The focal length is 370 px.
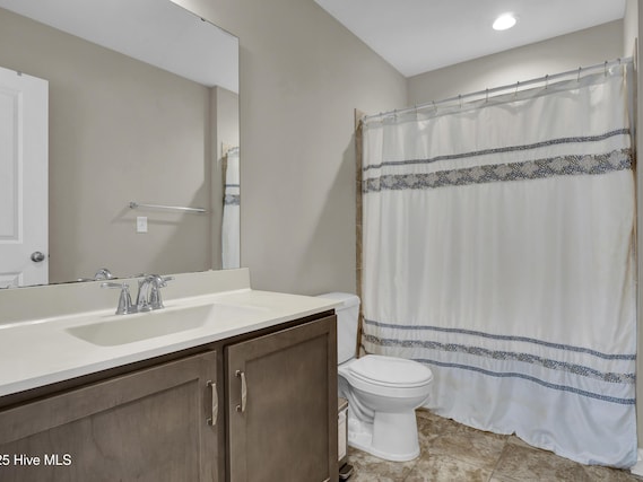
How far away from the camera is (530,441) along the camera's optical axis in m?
1.98

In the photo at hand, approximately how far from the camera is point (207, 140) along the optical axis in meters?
1.66

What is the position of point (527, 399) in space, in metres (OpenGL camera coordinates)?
(1.15, -0.88, -2.04)

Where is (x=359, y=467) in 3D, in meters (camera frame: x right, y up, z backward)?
(0.19, -1.11, -1.81)

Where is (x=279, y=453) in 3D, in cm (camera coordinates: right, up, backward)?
(-13, -67, -118)

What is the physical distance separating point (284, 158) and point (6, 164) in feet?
3.91

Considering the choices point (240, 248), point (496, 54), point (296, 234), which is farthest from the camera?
point (496, 54)

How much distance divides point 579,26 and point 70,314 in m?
3.37

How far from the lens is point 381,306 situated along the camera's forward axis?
2.50 meters

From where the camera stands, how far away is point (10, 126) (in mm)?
1122

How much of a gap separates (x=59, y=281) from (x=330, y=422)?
3.48ft

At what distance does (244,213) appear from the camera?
1.81m

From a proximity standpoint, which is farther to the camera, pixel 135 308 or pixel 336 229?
pixel 336 229

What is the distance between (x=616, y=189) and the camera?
68.8 inches

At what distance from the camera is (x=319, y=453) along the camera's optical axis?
1346 mm

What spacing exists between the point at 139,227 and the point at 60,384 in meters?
0.80

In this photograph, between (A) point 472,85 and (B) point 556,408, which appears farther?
(A) point 472,85

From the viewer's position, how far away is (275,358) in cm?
117

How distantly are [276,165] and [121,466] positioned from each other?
1486mm

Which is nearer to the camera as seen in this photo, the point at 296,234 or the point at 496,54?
the point at 296,234

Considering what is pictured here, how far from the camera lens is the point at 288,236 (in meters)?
2.07

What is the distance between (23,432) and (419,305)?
205 cm

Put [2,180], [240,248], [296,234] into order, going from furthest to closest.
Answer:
[296,234]
[240,248]
[2,180]
